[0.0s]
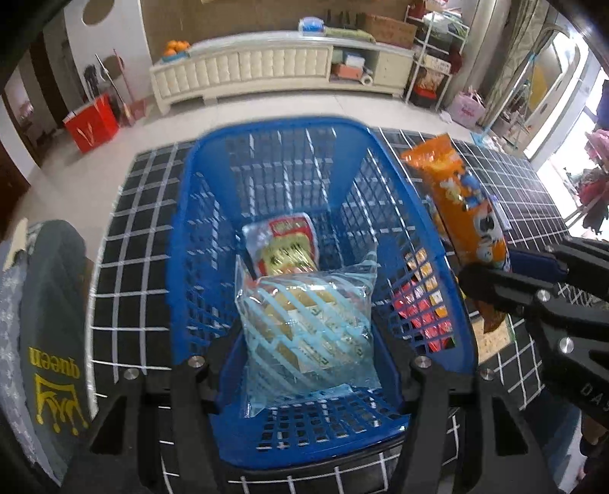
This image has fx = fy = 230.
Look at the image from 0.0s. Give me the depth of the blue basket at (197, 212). roughly 16.7cm
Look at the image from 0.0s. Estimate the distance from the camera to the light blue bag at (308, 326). roughly 9.7cm
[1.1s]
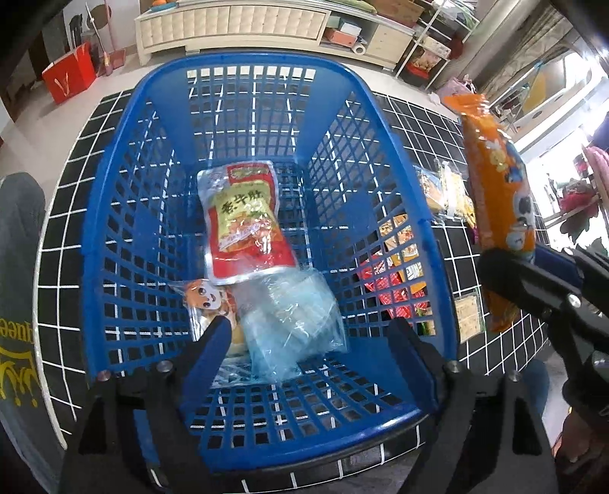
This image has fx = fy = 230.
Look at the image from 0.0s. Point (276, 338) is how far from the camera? roughly 9.5cm
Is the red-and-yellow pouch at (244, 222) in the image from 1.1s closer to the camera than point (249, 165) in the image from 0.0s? yes
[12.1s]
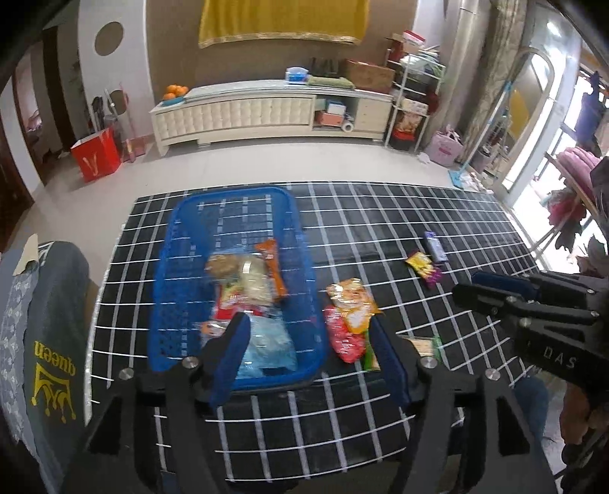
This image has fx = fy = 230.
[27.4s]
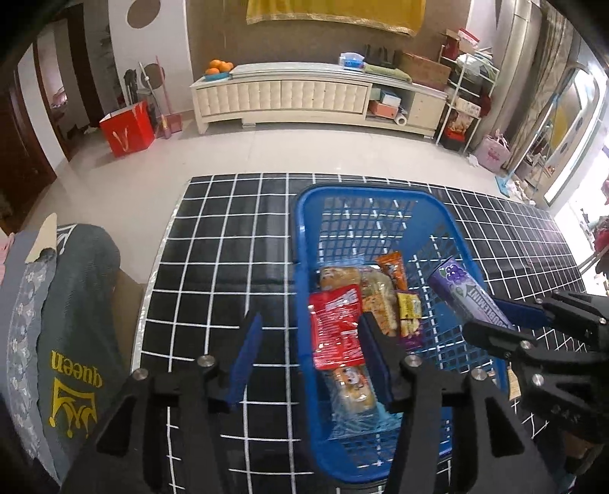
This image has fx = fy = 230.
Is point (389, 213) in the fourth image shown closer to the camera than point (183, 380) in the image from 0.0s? no
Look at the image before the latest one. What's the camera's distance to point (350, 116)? roughly 151.3cm
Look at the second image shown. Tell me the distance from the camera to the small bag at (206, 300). roughly 15.1cm
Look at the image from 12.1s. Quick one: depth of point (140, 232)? roughly 41.9cm
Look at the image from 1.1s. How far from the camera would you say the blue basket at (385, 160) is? roughly 13.7cm
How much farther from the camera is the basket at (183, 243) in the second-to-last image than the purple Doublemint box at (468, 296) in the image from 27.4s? 17.8cm
